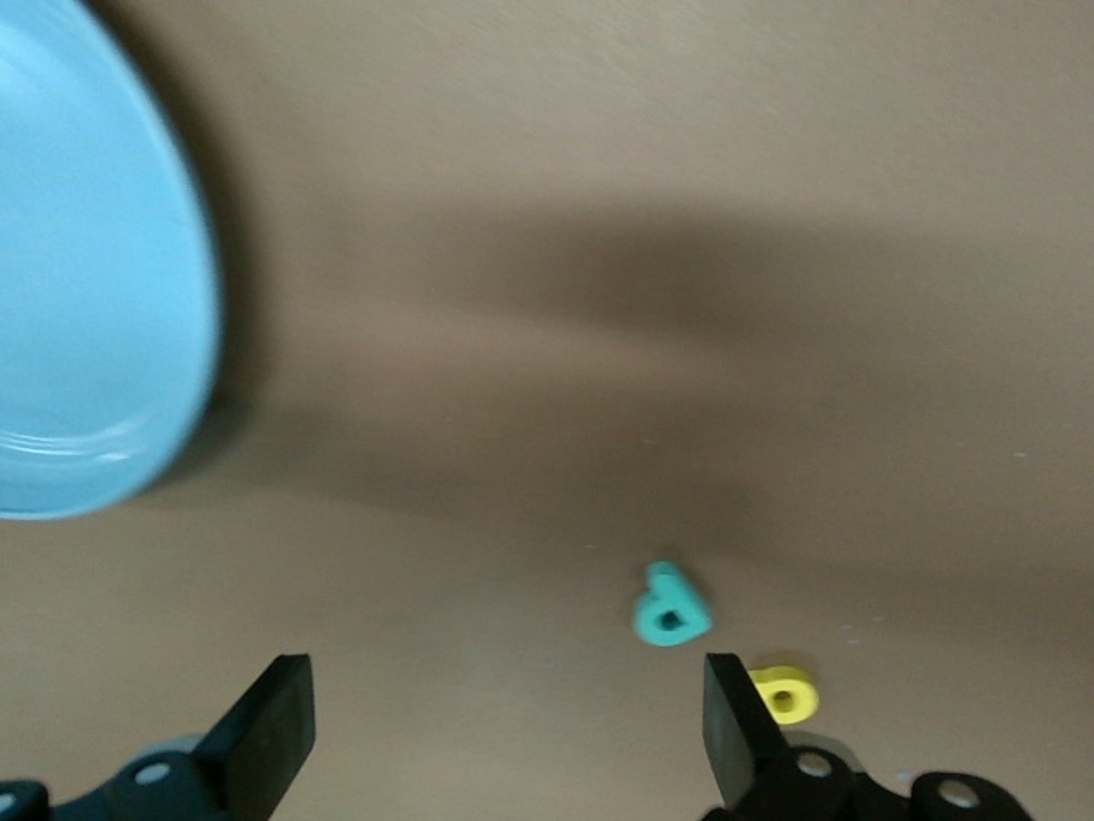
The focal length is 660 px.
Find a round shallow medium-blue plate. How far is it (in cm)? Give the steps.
Location: (108, 265)
Endpoints: (109, 38), (109, 503)
Apparent size = 503 − 38 = 465 px
Real size ≈ 14.8 cm
Depth = focal length × real size / apparent size = 660 × 14.8 / 465 = 21.0 cm
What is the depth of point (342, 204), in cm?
20.6
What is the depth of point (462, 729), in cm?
29.2
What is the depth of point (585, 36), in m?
0.181
